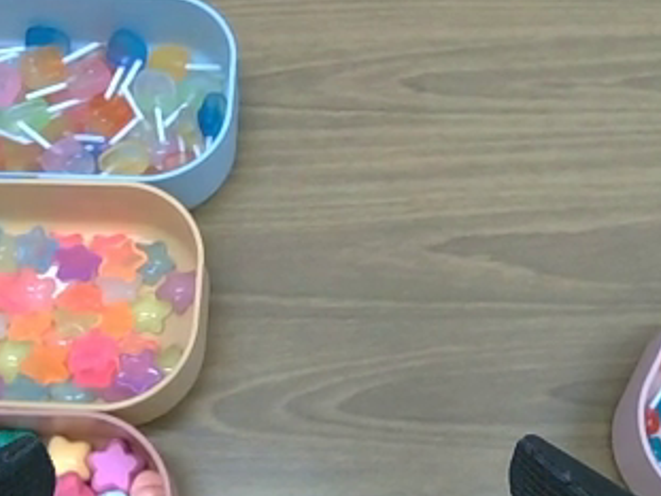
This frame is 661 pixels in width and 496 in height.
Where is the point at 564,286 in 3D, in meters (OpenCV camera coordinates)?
(0.110, 0.019, 0.397)

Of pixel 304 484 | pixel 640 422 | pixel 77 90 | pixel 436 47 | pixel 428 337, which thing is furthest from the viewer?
pixel 436 47

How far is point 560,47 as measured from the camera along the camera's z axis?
45.6 cm

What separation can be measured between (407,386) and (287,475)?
2.64 inches

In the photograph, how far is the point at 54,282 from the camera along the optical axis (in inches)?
14.77

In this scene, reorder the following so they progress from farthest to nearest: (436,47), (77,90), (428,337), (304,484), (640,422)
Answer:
(436,47) > (77,90) > (428,337) > (304,484) > (640,422)

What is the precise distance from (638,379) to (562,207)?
0.326 feet

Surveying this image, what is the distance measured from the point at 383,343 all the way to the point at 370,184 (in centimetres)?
8.3

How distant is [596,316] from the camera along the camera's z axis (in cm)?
39.1

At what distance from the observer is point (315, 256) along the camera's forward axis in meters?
0.400

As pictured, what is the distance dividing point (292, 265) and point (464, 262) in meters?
0.082

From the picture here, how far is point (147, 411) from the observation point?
13.49 inches

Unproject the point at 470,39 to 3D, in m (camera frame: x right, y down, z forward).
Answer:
(0.074, -0.109, 0.457)

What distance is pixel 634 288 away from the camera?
0.397 meters

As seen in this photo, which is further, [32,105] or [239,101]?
[239,101]

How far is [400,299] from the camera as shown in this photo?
15.42 inches

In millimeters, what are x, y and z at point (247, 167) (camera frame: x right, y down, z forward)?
(-41, -39, 420)

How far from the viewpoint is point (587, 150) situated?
0.430 meters

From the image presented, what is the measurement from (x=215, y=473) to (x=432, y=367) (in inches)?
4.28

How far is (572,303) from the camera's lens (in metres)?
0.393

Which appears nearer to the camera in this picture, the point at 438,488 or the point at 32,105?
the point at 438,488

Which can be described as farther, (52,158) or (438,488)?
(52,158)

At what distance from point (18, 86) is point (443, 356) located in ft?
0.796
